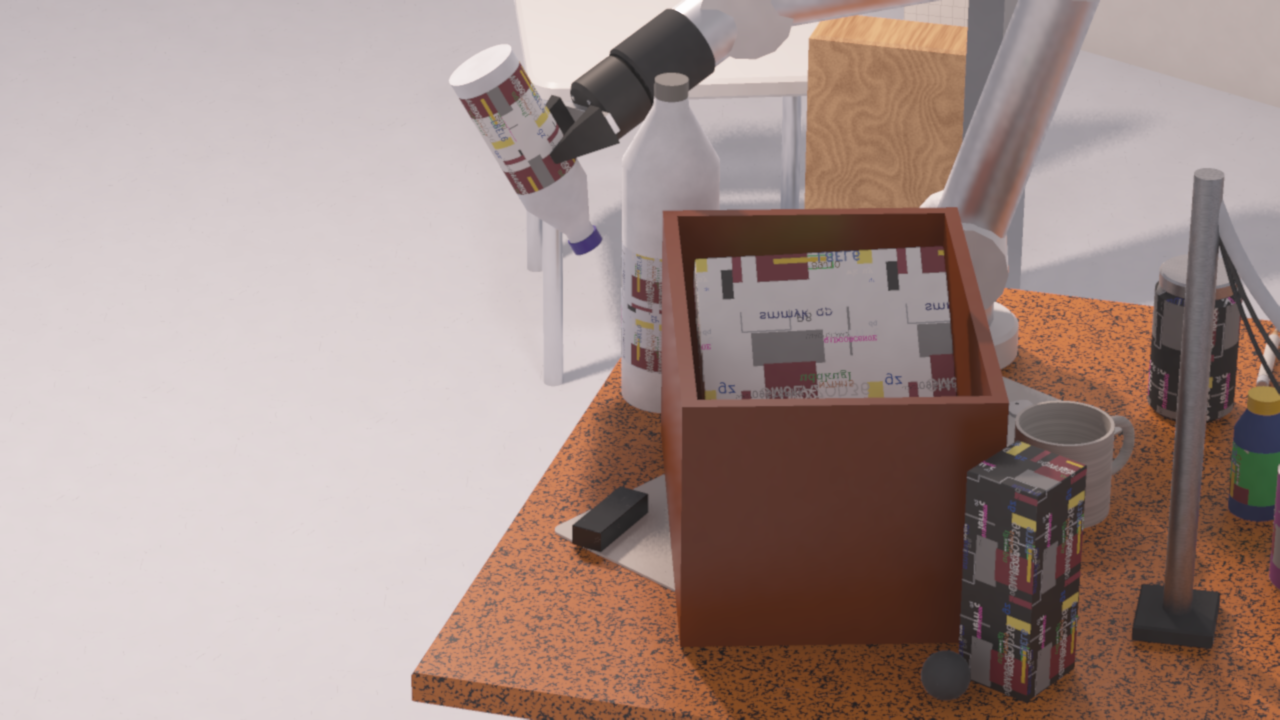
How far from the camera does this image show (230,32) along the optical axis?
672.6 centimetres

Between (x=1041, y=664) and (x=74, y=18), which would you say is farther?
(x=74, y=18)

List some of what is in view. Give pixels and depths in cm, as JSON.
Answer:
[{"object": "box", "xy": [825, 325], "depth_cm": 323.9}]

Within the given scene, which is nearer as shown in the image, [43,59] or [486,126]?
[486,126]

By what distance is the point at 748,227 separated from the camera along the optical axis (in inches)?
135.65

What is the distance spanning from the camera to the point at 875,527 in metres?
3.163

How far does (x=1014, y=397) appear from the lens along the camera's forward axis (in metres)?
3.612

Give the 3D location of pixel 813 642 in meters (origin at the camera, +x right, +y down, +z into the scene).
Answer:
(0.142, 0.231, 3.209)

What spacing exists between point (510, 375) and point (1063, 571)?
2.495 m

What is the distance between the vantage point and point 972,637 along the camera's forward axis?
3146mm

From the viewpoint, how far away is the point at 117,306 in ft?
18.871

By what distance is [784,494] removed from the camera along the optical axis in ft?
10.324

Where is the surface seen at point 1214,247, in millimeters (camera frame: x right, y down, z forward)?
(451, -88, 3084)

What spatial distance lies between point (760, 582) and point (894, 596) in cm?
11.0

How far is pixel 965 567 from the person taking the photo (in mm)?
3124

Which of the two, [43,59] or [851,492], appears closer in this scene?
[851,492]

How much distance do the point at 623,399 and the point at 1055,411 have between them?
1.373 ft

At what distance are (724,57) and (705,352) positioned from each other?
1.729 ft
